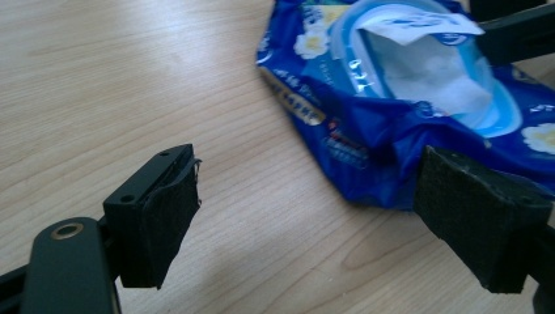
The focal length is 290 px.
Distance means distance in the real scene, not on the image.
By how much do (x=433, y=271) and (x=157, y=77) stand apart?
0.647 ft

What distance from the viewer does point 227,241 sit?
5.28 inches

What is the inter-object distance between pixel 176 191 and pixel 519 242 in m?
0.084

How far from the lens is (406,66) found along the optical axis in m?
0.150

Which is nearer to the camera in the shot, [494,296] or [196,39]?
[494,296]

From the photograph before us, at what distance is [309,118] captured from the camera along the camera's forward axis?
162 mm

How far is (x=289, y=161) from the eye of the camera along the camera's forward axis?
0.160 m

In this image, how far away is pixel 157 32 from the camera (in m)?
0.220

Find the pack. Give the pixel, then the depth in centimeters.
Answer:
(365, 151), 13.8 centimeters

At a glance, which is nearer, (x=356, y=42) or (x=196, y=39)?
(x=356, y=42)

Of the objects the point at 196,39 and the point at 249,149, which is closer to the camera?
the point at 249,149

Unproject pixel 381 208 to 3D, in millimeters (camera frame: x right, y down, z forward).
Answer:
(54, 27, 148)

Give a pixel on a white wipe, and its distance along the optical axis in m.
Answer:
[432, 69], 0.146 m

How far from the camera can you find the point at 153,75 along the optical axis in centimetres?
19.3

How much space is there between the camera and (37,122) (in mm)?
165

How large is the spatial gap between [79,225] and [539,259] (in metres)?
0.102

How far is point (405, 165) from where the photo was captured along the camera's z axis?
10.2 centimetres

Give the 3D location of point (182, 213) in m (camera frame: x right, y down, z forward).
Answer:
(-0.028, 0.016, 0.083)

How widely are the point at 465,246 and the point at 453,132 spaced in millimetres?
46
